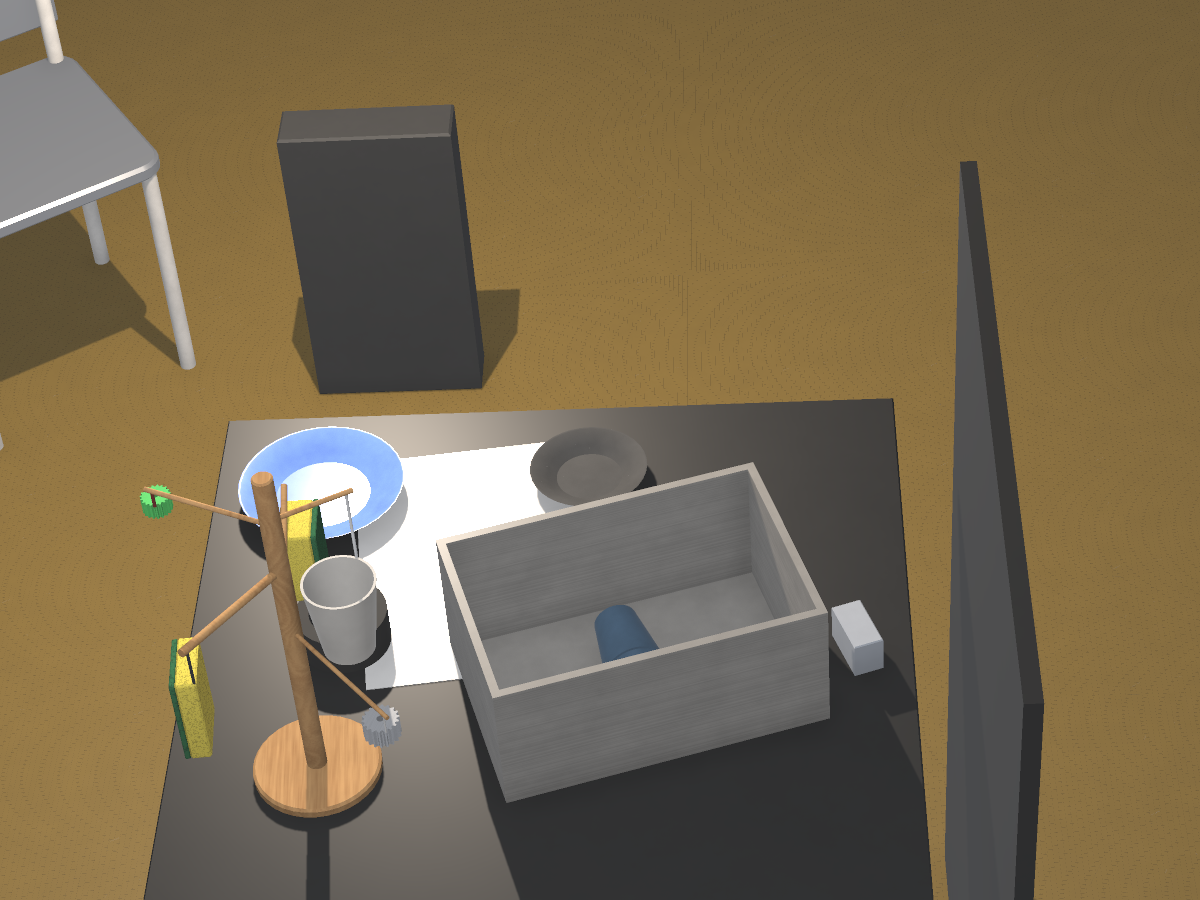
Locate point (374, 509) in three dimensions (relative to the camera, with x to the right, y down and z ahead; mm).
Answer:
(-278, 73, 3559)

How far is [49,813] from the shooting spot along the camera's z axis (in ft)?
14.645

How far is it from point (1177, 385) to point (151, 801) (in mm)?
1907

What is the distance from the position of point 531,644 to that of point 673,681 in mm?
278

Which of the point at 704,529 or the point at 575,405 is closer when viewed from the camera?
the point at 704,529

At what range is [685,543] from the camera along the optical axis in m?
3.385

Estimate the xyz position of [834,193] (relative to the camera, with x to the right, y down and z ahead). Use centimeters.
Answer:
(44.7, -48.9, 550.3)

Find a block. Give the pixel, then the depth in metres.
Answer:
(857, 637), 3.296 metres

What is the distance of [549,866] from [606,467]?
0.636m

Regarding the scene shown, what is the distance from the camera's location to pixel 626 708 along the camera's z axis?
10.379 ft

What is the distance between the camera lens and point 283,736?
10.782 feet

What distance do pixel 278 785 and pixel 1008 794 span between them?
0.816m

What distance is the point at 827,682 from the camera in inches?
127.14

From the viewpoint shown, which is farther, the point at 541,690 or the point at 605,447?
the point at 605,447

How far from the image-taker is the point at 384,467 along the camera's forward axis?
3612 mm

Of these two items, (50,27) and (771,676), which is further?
(50,27)

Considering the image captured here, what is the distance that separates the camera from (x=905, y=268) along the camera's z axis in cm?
532.0

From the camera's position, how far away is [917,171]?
5.538 metres
